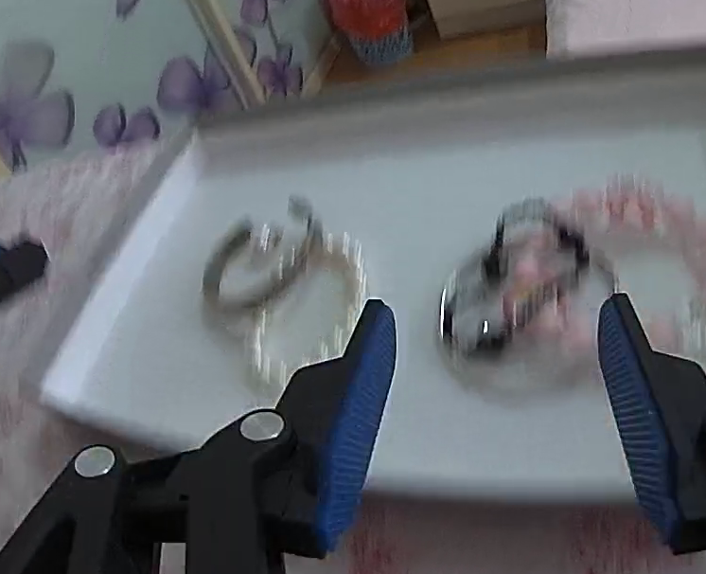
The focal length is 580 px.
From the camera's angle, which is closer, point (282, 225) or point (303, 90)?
point (282, 225)

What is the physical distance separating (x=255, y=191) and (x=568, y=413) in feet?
0.73

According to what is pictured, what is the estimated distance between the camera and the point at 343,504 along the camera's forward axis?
83mm

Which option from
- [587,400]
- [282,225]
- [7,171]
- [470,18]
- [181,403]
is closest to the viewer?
[587,400]

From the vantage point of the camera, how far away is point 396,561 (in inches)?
6.97

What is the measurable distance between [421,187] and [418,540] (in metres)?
0.17

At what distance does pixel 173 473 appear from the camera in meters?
0.09

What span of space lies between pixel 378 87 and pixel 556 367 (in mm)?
187

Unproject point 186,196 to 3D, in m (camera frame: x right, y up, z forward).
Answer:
(-0.109, 0.054, 0.367)

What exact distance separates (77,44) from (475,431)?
1.25m

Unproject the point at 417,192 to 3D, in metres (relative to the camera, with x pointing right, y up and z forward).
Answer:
(0.031, 0.046, 0.280)

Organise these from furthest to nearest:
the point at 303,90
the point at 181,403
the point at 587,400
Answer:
the point at 303,90
the point at 181,403
the point at 587,400

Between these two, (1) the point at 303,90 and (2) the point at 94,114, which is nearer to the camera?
(2) the point at 94,114

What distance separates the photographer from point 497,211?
9.88 inches

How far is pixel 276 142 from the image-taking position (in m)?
0.35

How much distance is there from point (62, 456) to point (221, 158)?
0.21 metres

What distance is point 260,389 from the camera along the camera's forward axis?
0.24 meters

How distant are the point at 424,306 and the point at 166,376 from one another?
5.17 inches

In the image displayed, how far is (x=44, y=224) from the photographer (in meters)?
0.45

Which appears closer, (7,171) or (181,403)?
(181,403)

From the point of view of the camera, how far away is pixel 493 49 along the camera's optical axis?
1.70 m

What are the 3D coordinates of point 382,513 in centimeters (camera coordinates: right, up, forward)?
(0.6, -7.7, 18.9)

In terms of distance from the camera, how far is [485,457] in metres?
0.19
